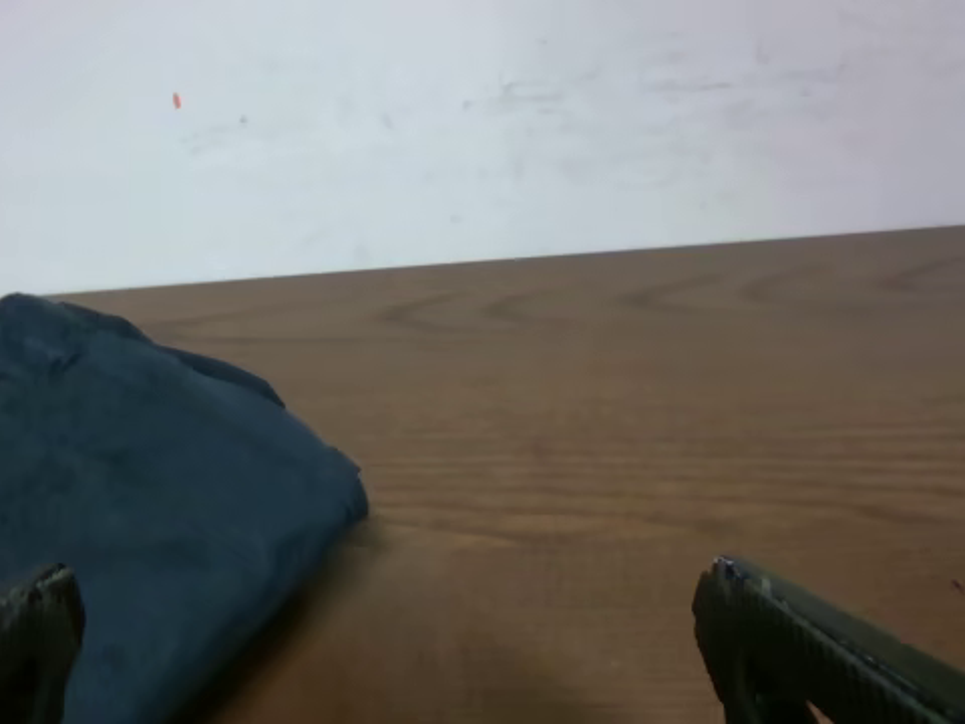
> Compared with the jaws, is the blue cloth @ (79, 449) on the left or the right? Answer in JSON.
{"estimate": "left"}
> Tell me the along-axis distance from the gripper's tips to the blue cloth @ (79, 449). (in centimetres) Answer in JSON.
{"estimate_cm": 16.1}
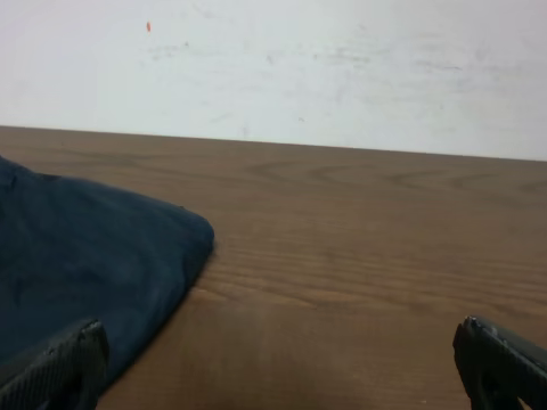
> Compared with the jaws, is the blue cloth @ (64, 251) on the left or the right? Answer in JSON.
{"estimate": "left"}
> Tell me the along-axis distance from the gripper's tips to the blue cloth @ (64, 251). (in centimetres) Answer in JSON.
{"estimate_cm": 18.4}
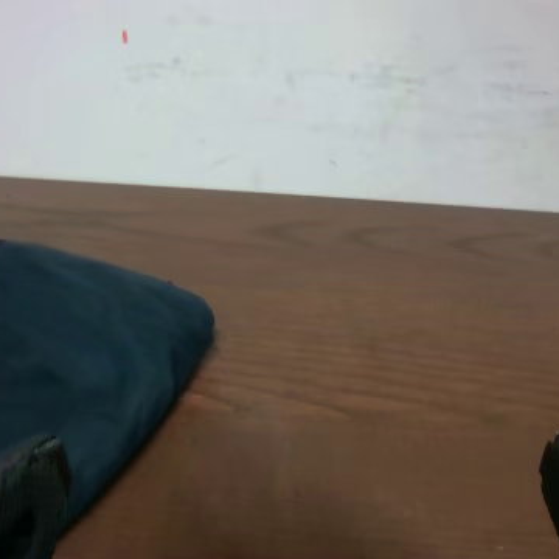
> Compared with the jaws, is the blue cloth @ (10, 342) on the left or the right? Answer in JSON.
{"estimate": "left"}
> Tell me the along-axis distance from the gripper's tips to the blue cloth @ (10, 342). (in centimetres) Answer in JSON.
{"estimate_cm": 18.4}
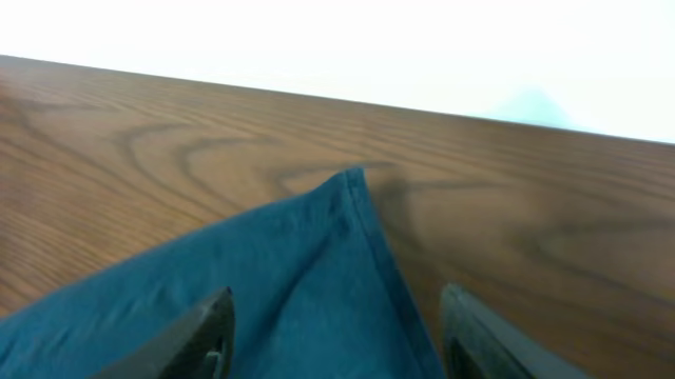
> Tell me the along-axis distance from the gripper's tips to the blue cloth @ (329, 322). (in centimetres) Answer in JSON.
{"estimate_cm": 9.6}
